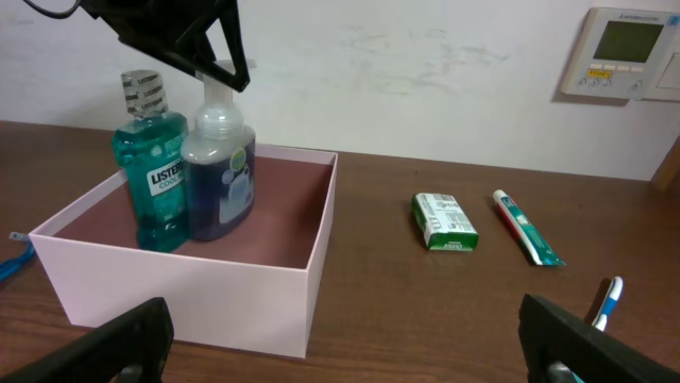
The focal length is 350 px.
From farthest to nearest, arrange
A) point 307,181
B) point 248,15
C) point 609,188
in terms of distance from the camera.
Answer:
point 609,188, point 248,15, point 307,181

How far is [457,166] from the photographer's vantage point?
615mm

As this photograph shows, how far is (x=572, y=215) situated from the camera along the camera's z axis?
1.628ft

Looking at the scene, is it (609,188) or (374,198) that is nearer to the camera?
(374,198)

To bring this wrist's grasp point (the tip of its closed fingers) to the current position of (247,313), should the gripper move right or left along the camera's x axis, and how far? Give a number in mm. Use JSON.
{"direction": "left", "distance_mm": 62}

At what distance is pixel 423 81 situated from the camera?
562 mm

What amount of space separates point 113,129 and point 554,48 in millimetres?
766

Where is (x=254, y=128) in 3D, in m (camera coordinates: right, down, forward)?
(-0.148, -0.112, 0.620)

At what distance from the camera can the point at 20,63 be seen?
0.58 m

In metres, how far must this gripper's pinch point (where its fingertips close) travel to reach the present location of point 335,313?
0.22

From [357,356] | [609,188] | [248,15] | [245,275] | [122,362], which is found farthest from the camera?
[609,188]

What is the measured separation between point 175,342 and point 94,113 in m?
0.54

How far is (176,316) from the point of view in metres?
0.25

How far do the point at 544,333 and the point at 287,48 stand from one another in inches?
21.58

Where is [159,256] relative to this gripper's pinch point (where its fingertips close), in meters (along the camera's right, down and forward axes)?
(-0.113, 0.008, 0.125)

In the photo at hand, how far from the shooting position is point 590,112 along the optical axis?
57.4 centimetres

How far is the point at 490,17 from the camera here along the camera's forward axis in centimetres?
50.9

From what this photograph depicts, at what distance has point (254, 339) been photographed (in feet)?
0.84

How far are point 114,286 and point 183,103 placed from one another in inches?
17.33

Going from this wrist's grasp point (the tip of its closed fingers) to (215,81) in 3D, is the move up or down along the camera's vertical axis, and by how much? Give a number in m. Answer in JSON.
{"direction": "up", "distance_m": 0.128}

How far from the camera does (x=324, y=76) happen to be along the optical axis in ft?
1.86

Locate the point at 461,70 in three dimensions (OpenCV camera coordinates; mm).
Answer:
(200, -192, 550)

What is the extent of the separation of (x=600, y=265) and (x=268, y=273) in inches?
15.61

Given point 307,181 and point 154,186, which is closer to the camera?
point 154,186

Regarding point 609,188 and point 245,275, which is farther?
point 609,188

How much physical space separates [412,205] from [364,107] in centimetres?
21.8

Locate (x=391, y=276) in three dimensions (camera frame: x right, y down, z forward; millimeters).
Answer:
(56, 88, 354)
